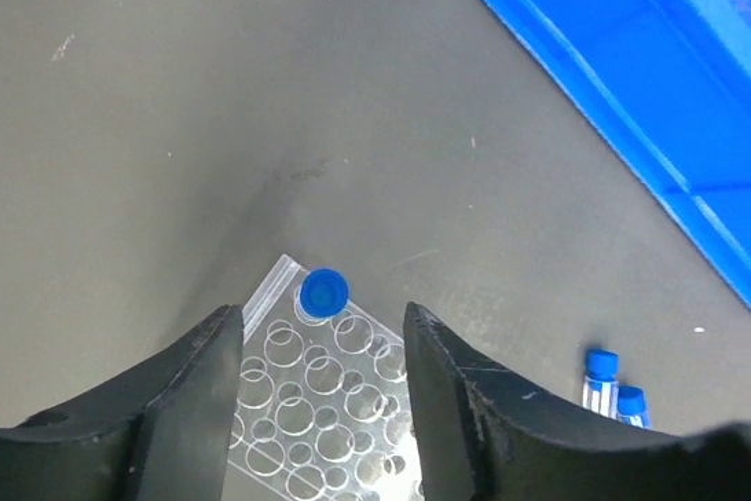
If someone meant to list the blue cap seen at (x=325, y=293) and the blue-capped test tube seen at (x=603, y=365) from right to left but mistakenly went left to right, which would they name first, the blue cap seen at (x=325, y=293) or the blue-capped test tube seen at (x=603, y=365)? -> the blue cap
After a horizontal flip of the picture, would the blue cap seen at (x=325, y=293) sit further to the right or left than the blue-capped test tube seen at (x=603, y=365)? -> right
If an ultrasonic sensor beside the lens pinged both, which echo would return last: the blue-capped test tube seen at (x=603, y=365) or the blue cap seen at (x=325, y=293)? -> the blue-capped test tube
